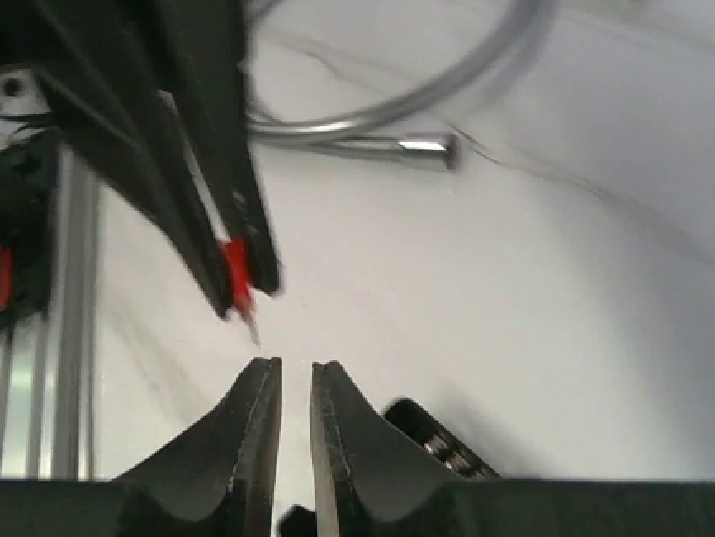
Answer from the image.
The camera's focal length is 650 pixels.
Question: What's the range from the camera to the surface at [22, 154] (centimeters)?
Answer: 54.2

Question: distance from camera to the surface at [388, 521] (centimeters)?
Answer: 4.1

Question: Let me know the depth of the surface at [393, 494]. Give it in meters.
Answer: 0.072

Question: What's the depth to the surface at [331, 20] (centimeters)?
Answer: 54.0

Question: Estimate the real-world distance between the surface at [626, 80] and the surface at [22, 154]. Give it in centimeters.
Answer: 47.0

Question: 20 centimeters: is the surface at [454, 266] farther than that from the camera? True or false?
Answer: True

